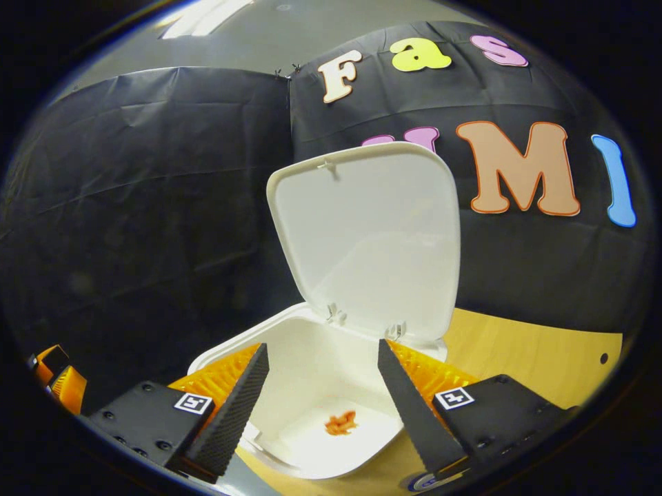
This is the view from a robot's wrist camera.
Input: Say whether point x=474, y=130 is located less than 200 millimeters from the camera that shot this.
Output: No.
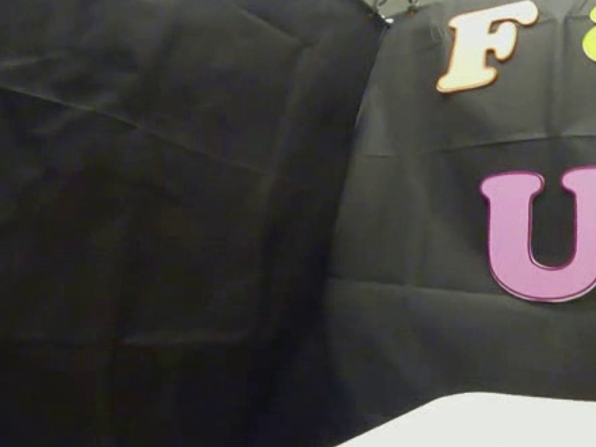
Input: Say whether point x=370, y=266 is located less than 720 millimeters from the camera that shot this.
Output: No.
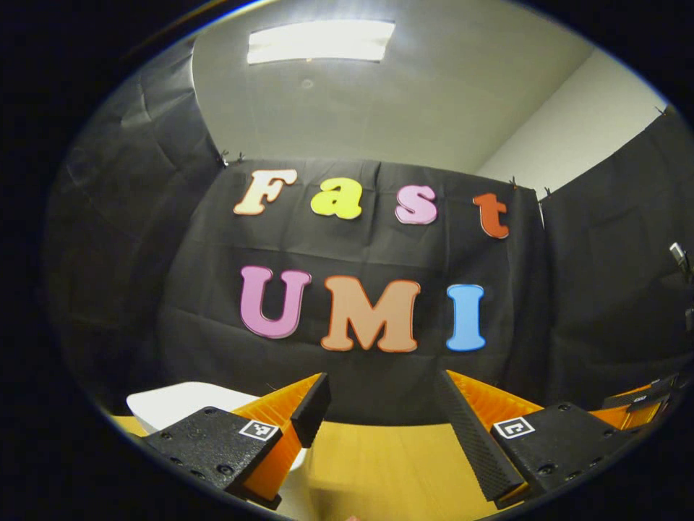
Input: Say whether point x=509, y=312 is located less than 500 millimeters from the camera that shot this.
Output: No.
